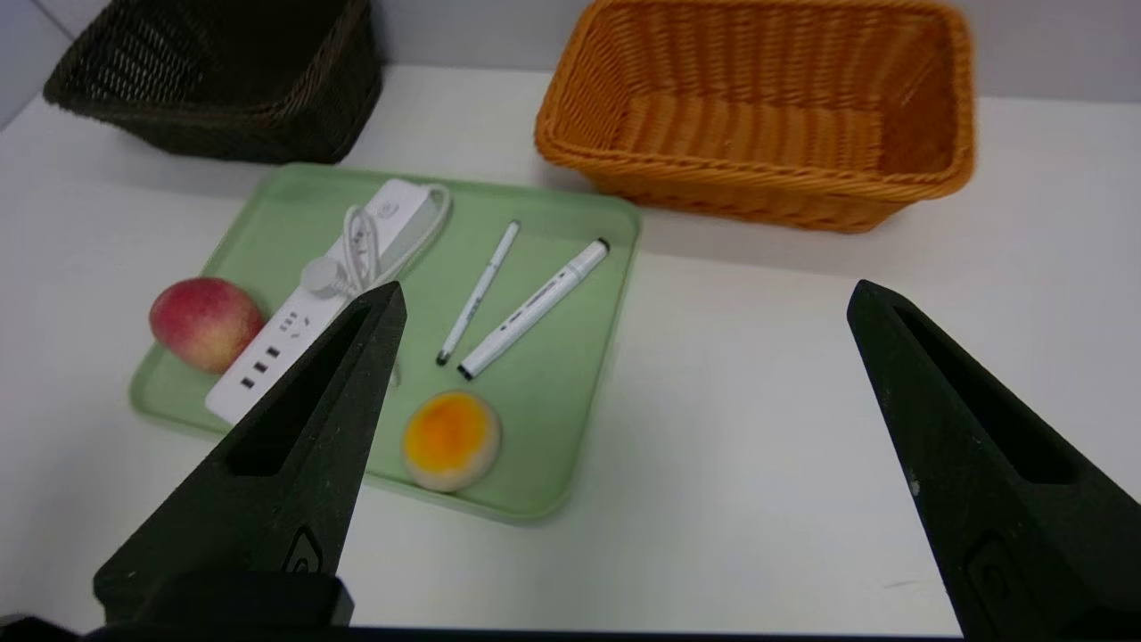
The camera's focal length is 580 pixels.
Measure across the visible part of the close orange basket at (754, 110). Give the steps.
True span ≈ 28.1 cm
Opposite edges: (537, 116), (972, 116)
Span in the image = 972 − 537 = 435 px
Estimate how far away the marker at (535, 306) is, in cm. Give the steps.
True span ≈ 14.4 cm
Opposite edges: (463, 374), (606, 242)
Span in the image = √((606 − 463)² + (374 − 242)²) = 195 px
Depth = focal length × true span ÷ span in the image = 580 × 14.4 ÷ 195 = 42.8 cm
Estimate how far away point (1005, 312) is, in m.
0.38
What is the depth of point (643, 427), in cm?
38.5
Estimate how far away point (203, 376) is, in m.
0.46
